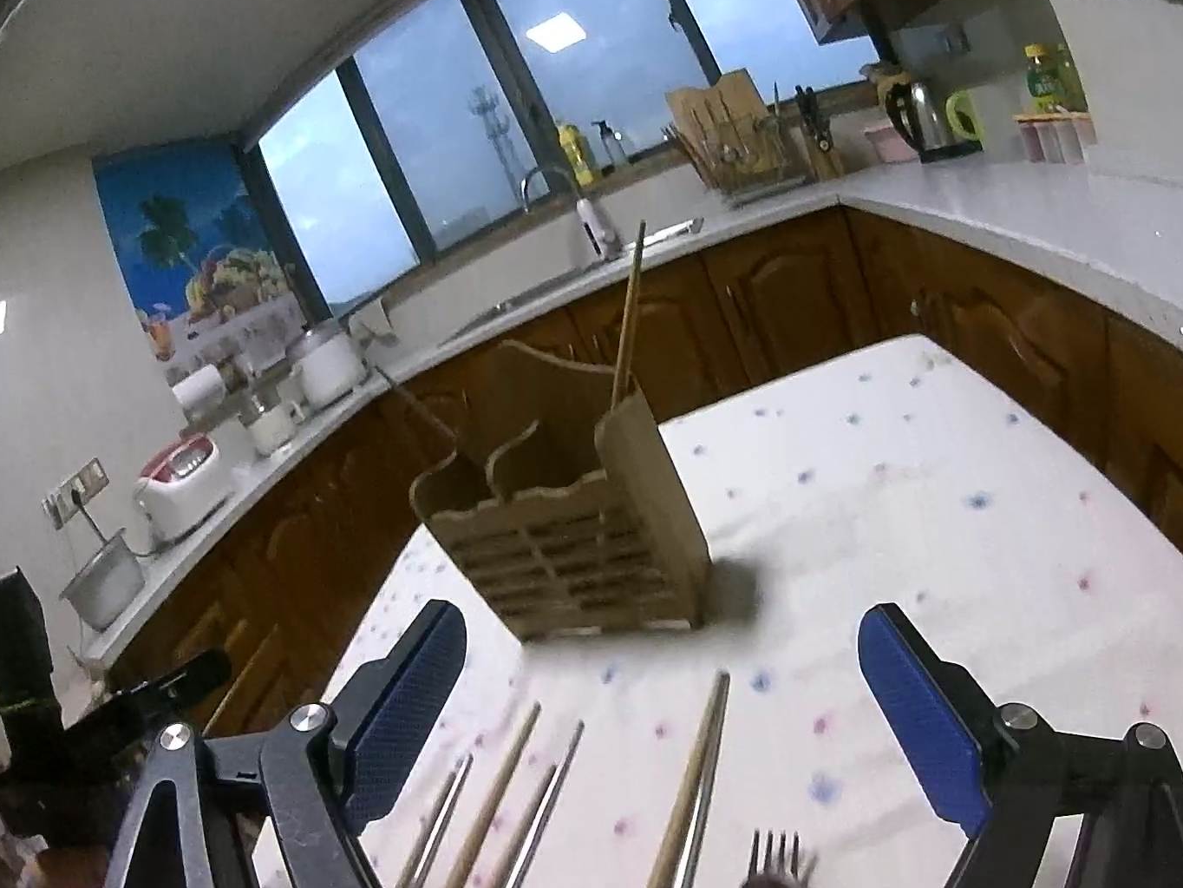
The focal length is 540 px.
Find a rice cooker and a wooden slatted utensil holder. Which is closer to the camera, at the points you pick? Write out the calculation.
Rice cooker: pixel (326, 361), depth ≈ 165.9 cm
Wooden slatted utensil holder: pixel (558, 506), depth ≈ 28.9 cm
Depths: 28.9 < 165.9
Closer to the camera: wooden slatted utensil holder
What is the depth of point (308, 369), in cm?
163.2
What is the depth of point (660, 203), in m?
1.658
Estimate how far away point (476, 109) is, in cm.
169.5
